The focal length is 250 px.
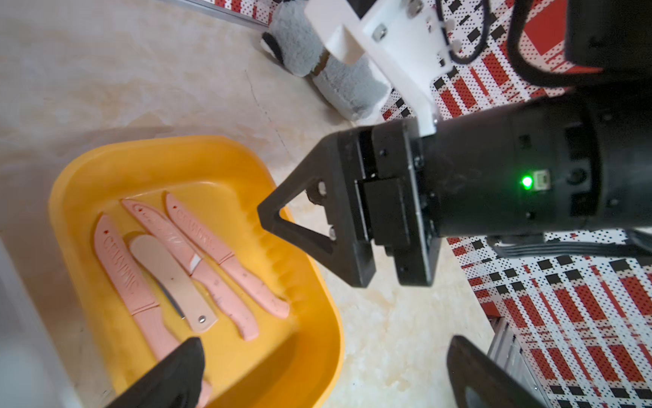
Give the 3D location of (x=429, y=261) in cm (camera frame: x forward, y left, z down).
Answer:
(10.6, -4.3, 2.2)

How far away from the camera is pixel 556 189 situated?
0.306 feet

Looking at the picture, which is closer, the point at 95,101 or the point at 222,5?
the point at 95,101

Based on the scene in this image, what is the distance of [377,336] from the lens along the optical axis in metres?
0.351

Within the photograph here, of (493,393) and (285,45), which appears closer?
(493,393)

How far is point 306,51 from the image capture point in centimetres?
42.2

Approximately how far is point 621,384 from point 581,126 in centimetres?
71.3

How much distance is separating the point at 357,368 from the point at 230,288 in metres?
0.183

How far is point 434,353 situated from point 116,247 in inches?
17.54

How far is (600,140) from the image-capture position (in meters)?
0.085

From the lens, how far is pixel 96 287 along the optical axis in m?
0.196

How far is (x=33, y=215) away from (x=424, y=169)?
28.0 centimetres

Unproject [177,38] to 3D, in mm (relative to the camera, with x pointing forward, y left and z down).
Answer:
(343, 202, -210)

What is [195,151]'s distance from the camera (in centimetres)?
24.3

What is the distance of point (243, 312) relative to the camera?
25.1 cm

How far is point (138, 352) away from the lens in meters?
0.196

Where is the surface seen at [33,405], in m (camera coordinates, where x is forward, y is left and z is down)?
(0.155, 0.184, 0.118)

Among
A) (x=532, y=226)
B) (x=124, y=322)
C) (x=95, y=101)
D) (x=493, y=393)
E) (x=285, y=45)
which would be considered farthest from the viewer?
(x=285, y=45)

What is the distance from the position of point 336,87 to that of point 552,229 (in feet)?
1.324

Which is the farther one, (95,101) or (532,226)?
(95,101)

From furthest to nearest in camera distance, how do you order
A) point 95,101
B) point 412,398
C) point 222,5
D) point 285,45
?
point 222,5 → point 285,45 → point 412,398 → point 95,101

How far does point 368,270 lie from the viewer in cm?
12.3

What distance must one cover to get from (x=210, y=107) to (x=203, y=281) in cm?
21.0
